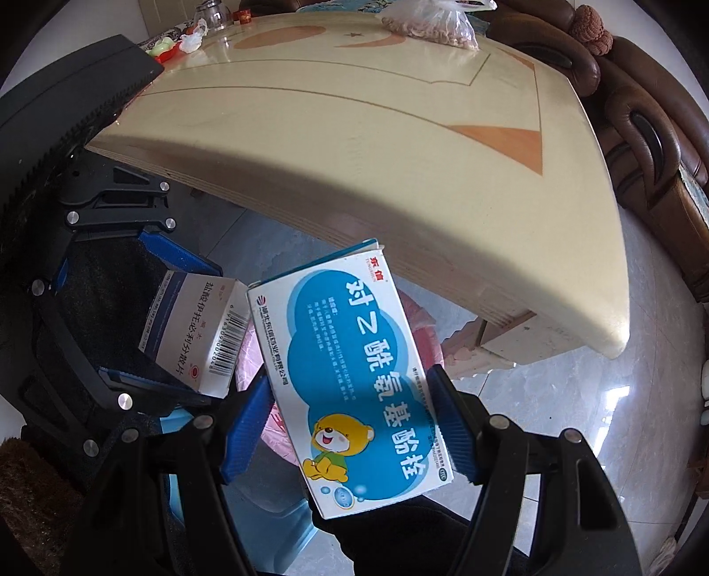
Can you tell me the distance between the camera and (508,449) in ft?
0.193

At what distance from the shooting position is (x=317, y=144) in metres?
0.192

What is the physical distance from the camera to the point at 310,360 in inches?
4.10

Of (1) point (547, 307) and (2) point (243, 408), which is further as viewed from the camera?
(1) point (547, 307)

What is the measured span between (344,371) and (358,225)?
0.408ft

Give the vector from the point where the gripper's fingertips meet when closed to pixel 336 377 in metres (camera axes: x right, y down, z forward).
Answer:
(-0.007, -0.006, -0.026)

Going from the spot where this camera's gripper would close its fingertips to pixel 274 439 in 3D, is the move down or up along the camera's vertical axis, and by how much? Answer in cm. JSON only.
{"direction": "down", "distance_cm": 13.5}

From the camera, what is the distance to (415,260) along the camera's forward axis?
21.7 centimetres

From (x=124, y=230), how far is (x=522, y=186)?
27.5 centimetres

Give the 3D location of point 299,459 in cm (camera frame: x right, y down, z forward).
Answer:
(-2.1, 6.7, 9.8)

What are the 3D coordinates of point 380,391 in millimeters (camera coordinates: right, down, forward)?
(12, 36, 102)

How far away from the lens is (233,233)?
2.378 ft

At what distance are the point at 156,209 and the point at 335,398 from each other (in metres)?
0.143

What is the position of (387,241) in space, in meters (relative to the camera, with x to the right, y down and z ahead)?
(0.027, -0.043, 0.199)

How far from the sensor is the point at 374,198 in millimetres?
171

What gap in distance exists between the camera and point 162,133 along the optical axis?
225 mm

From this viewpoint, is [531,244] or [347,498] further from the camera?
[531,244]

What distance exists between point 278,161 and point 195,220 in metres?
0.734

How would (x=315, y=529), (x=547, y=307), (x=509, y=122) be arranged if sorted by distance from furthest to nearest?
(x=315, y=529), (x=509, y=122), (x=547, y=307)

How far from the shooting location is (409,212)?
16.7cm

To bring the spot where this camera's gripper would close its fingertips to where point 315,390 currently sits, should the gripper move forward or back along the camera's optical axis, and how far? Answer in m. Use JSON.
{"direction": "back", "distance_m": 0.027}

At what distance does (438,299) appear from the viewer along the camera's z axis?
64.0 cm

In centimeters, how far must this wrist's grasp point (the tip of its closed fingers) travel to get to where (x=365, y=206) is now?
11.0

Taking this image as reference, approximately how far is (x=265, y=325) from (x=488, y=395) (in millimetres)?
606

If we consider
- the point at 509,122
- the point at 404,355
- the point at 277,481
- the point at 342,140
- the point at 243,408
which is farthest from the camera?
the point at 277,481

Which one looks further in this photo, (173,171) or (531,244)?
(173,171)

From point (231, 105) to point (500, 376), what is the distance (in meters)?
0.721
